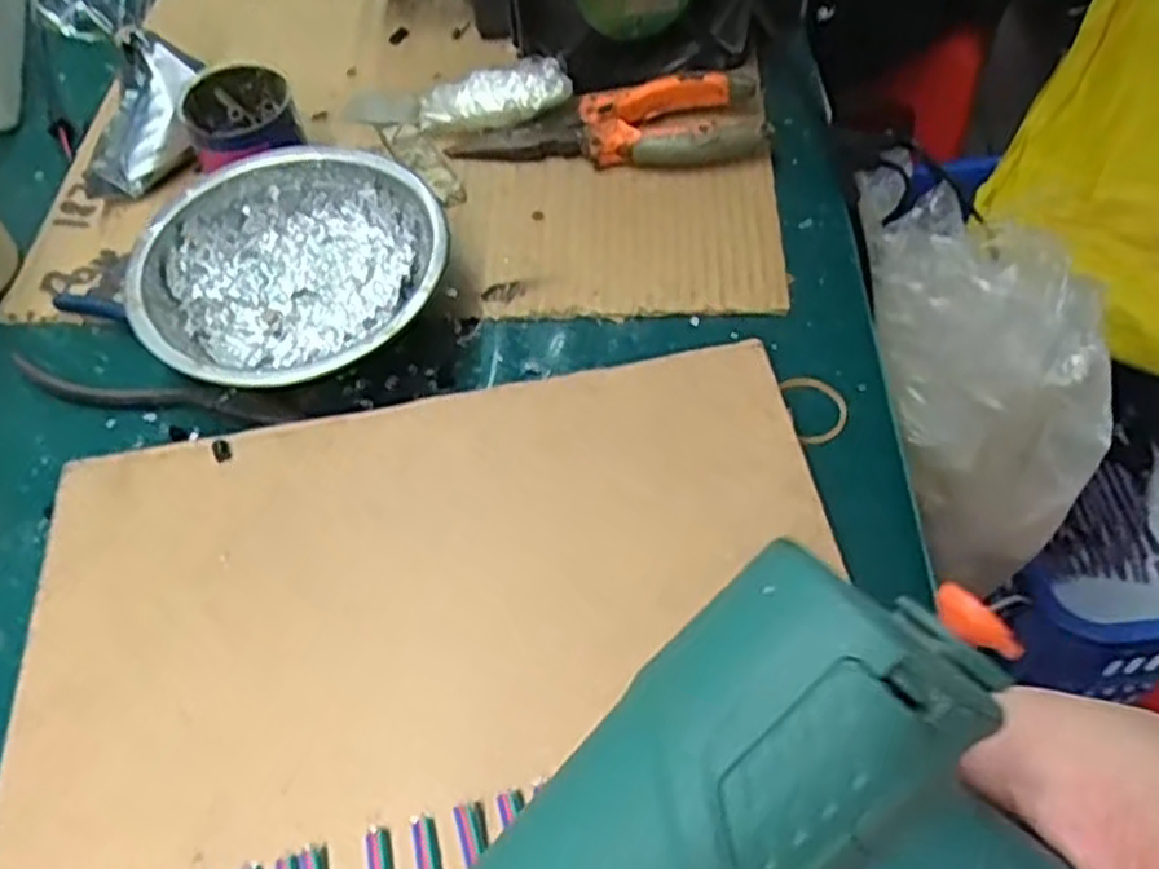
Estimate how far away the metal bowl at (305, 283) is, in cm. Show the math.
Edges: (126, 268), (447, 266)
Real size parallel to the image plane: about 13.5 cm
Size in pixels = sqrt((447 - 126)^2 + (268 - 266)^2) = 321 px
Focal length: about 950 px
Distance = focal length * real size / size in pixels = 950 * 13.5 / 321 = 40.0 cm
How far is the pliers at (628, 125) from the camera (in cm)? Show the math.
Edges: (447, 154), (768, 123)
Real size parallel to the image plane: about 15.9 cm
Size in pixels = sqrt((768 - 447)^2 + (154 - 123)^2) = 322 px
Distance = focal length * real size / size in pixels = 950 * 15.9 / 322 = 46.9 cm
